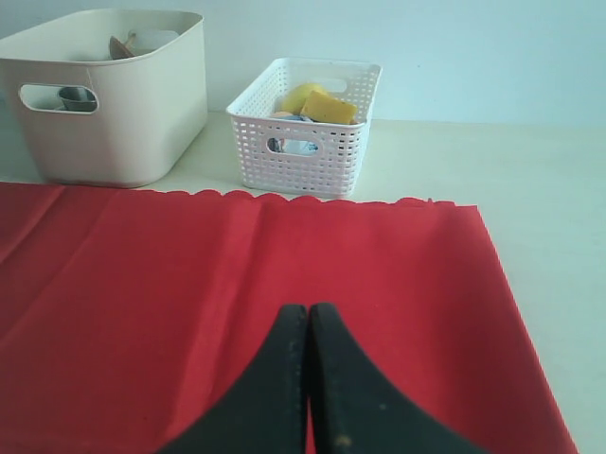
| depth of point (217, 203) | 0.484 m |
| the red cloth seen at (190, 274) z-depth | 0.395 m |
| point (172, 413) depth estimate | 0.290 m |
